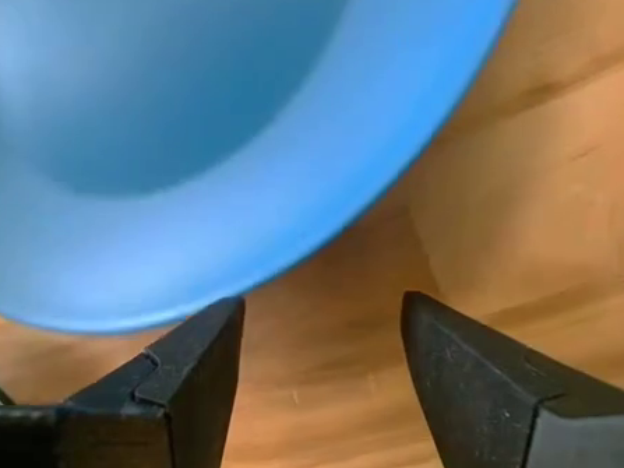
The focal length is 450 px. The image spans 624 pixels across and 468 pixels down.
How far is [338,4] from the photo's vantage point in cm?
12.7

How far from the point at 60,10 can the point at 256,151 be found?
0.098 meters

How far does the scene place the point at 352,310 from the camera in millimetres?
130

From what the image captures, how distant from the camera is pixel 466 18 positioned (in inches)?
3.99

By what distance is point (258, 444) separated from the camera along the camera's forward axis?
0.138 m

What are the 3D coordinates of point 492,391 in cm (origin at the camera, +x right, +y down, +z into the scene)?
(2.7, 2.4, 7.0)

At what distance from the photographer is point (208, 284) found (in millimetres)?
120

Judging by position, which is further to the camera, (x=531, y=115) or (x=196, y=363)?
(x=531, y=115)

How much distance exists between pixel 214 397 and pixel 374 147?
67 millimetres

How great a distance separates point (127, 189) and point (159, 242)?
26 mm

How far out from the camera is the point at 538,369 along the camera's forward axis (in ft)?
0.231

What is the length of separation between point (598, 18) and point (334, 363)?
11.1 centimetres

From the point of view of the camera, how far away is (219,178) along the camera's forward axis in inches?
5.32

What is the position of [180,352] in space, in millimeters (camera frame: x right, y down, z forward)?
(-21, 19, 71)

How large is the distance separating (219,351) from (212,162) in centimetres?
7.3

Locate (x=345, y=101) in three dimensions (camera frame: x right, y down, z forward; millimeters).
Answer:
(9, -35, 120)

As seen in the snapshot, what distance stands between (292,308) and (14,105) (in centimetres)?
13.1

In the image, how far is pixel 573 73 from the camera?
11.5 centimetres

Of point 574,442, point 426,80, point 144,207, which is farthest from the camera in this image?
point 144,207

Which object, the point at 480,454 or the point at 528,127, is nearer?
the point at 480,454

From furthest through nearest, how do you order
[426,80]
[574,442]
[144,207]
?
[144,207]
[426,80]
[574,442]

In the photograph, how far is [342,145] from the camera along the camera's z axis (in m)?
0.116

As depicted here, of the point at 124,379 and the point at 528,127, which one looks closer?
the point at 124,379
